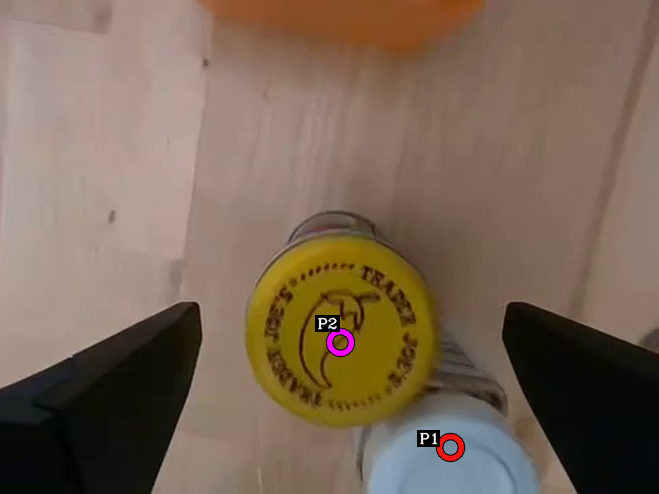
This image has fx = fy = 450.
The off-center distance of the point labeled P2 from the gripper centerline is 0.3 centimetres to the left.
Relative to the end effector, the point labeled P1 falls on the right.
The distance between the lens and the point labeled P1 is 11.1 centimetres.
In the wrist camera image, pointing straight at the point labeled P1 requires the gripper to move down.
